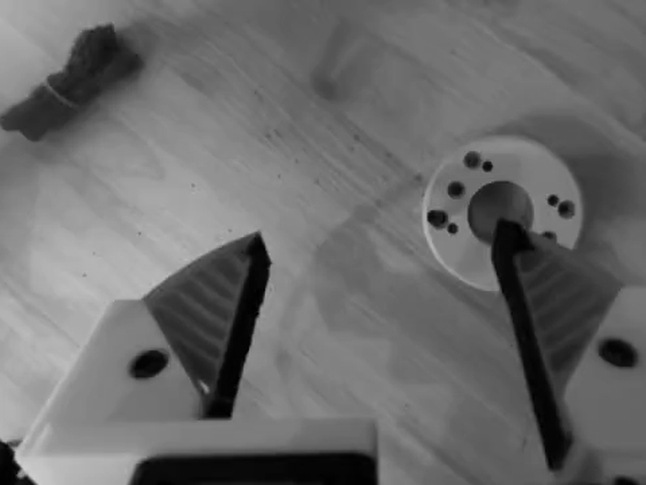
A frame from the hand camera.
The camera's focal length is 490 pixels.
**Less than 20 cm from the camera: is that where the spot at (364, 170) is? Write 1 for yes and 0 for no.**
0

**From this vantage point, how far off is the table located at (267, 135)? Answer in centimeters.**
The table located at (267, 135) lies at roughly 32.1 cm from the camera.

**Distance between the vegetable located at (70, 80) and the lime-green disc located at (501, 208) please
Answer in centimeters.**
The vector from the vegetable located at (70, 80) to the lime-green disc located at (501, 208) has a length of 28.2 cm.

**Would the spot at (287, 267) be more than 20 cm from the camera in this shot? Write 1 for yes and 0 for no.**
1

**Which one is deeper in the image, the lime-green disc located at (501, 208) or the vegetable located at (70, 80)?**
Comparing how far the vegetable located at (70, 80) and the lime-green disc located at (501, 208) are from the camera, the farther is the vegetable.

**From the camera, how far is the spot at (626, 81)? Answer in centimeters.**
The depth of the spot at (626, 81) is 26.7 cm.

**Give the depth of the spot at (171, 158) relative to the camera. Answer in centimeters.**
The range from the camera to the spot at (171, 158) is 33.8 cm.

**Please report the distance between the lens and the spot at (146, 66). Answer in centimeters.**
The camera is separated from the spot at (146, 66) by 33.8 cm.

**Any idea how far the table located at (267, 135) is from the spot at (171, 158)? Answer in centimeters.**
Going straight from the table located at (267, 135) to the spot at (171, 158) covers 6.8 cm.

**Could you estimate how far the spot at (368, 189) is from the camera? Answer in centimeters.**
Measured from the camera, the spot at (368, 189) is 30.7 cm away.

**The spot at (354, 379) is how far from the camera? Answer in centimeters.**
The distance from the camera to the spot at (354, 379) is 31.8 cm.

